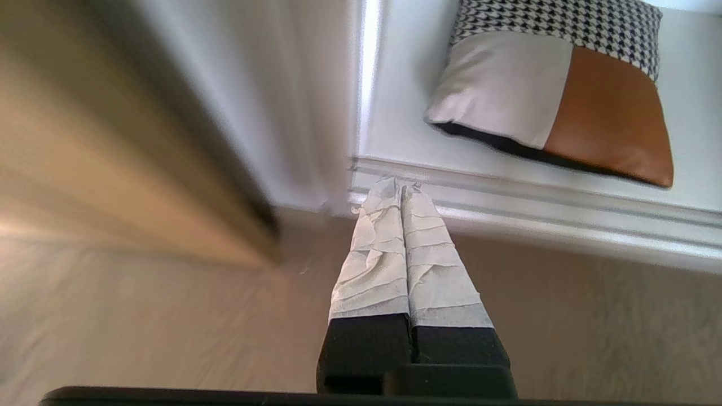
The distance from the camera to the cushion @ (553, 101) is 0.61 meters.
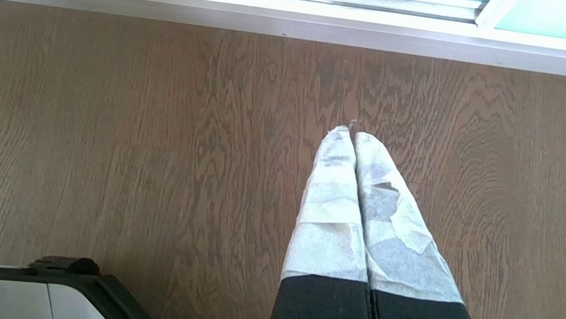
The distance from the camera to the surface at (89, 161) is 0.67 meters.
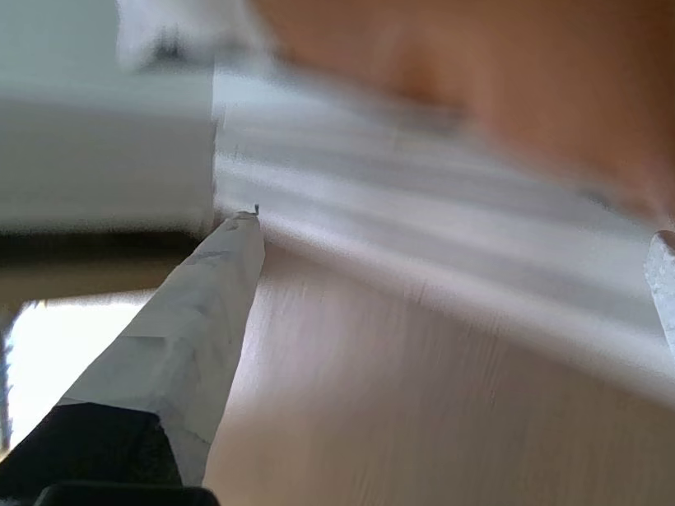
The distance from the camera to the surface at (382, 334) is 0.49 meters.
